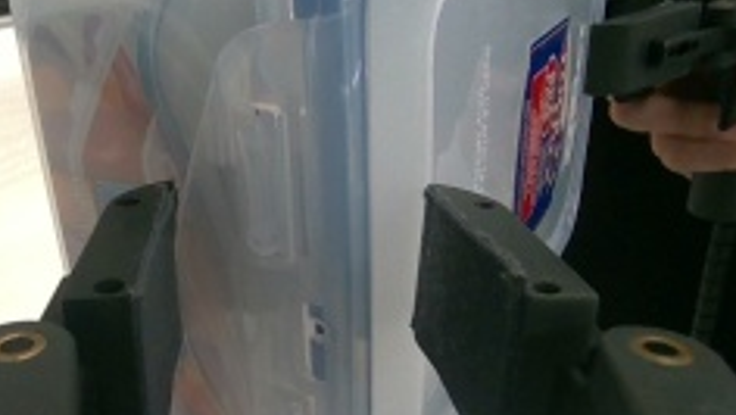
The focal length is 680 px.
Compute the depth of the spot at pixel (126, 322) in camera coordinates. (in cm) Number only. 8
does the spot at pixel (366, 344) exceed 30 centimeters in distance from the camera no
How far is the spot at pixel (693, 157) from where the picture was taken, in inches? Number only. 13
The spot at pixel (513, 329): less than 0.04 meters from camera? no
